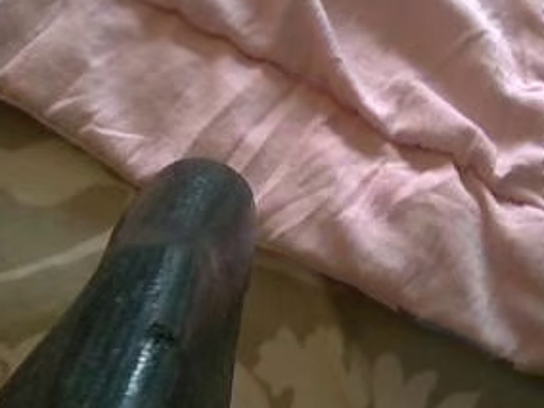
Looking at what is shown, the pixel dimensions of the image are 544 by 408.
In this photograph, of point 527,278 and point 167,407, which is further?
point 527,278

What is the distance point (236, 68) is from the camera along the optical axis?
0.804 feet

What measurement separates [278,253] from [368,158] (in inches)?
1.56

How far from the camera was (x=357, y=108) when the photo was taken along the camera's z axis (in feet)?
0.780

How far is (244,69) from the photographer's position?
245mm

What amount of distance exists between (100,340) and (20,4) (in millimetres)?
202

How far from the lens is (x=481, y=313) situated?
216mm

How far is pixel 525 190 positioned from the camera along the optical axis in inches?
8.93

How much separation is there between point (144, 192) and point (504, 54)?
181 millimetres

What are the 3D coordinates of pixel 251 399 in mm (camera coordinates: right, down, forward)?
(-6, 58, 235)

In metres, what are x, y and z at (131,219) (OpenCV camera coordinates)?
(-0.016, 0.002, 0.088)

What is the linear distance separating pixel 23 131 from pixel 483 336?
15.2 centimetres

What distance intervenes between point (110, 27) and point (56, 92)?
0.088ft

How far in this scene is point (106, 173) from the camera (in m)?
0.241

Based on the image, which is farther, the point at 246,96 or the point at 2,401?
the point at 246,96

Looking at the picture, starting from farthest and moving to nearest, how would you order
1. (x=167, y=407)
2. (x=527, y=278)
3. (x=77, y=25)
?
(x=77, y=25) > (x=527, y=278) > (x=167, y=407)

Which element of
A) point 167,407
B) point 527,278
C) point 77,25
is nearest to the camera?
point 167,407

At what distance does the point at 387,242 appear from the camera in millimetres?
222

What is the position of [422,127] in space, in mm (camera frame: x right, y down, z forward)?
(46, -24, 234)

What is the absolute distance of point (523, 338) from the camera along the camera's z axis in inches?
8.42

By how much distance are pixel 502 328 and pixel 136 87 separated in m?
0.131

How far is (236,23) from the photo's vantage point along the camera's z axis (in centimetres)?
24.7
